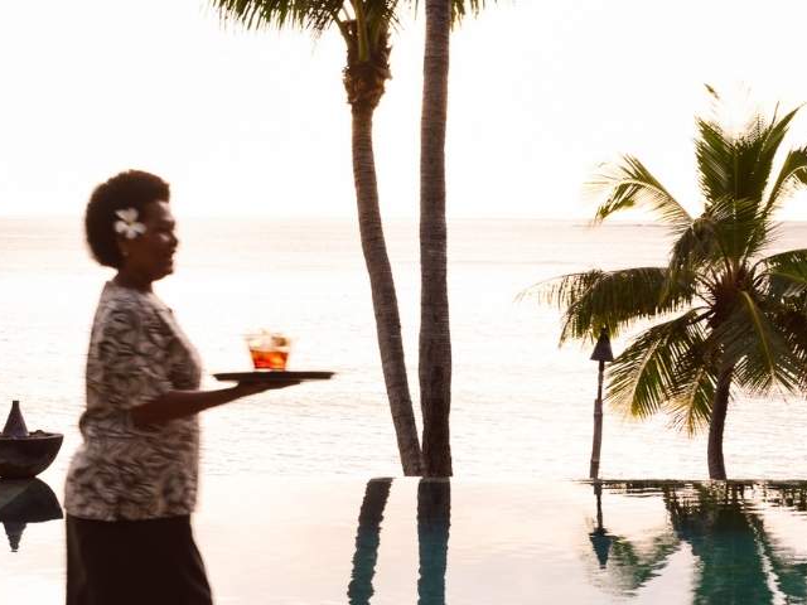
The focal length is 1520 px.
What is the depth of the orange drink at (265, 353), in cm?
370.7
